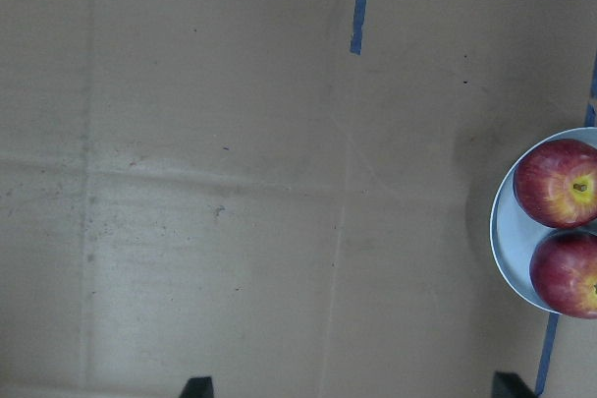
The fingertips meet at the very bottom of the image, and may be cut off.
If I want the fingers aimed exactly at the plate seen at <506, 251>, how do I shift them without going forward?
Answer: right by 0.178 meters, up by 0.000 meters
